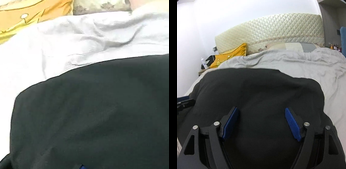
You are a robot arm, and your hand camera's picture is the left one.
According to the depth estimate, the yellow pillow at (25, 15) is 93.4cm from the camera.
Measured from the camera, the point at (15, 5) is 102.8cm away.
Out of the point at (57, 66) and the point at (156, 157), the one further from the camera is the point at (57, 66).
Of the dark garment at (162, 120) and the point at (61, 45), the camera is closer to the dark garment at (162, 120).
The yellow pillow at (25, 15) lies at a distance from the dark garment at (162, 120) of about 98.3cm.
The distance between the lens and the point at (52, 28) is 62.4cm.
